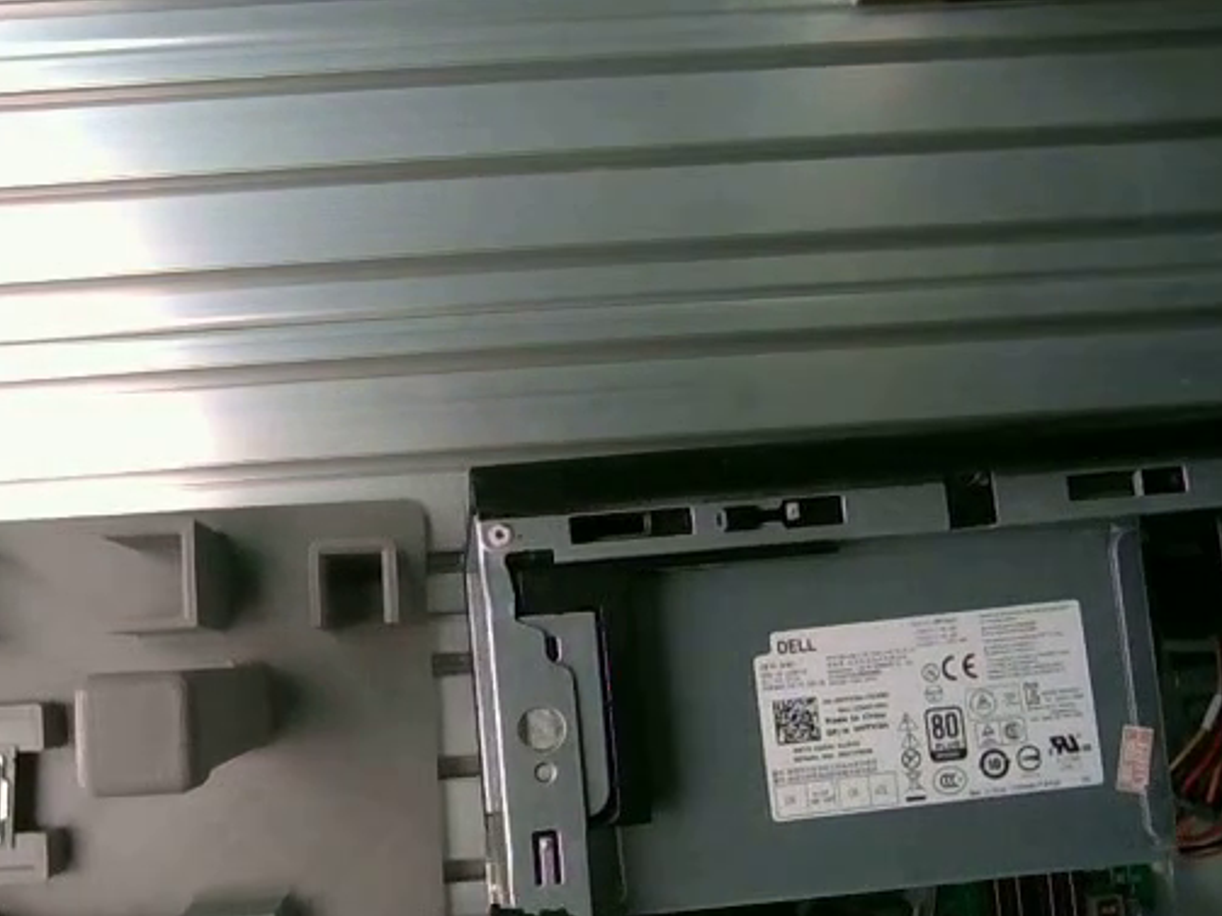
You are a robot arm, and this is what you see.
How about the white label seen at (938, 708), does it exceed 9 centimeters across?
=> No.
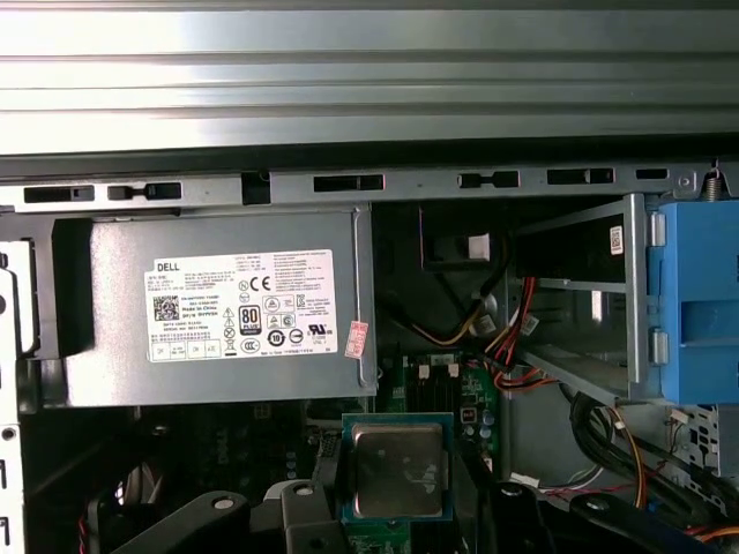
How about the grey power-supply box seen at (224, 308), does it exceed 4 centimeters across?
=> Yes.
